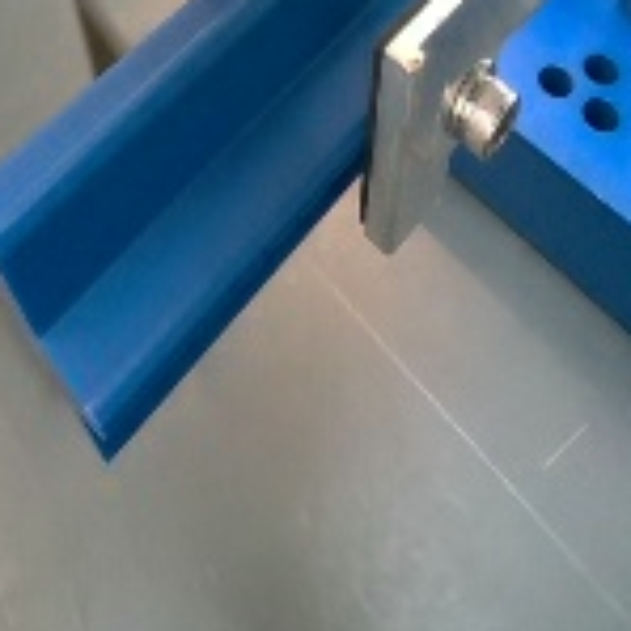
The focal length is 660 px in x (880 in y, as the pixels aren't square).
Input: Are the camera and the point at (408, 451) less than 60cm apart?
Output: Yes
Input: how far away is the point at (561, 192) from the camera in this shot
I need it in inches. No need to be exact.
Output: About 13in
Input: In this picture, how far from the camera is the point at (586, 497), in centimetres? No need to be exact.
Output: About 31cm
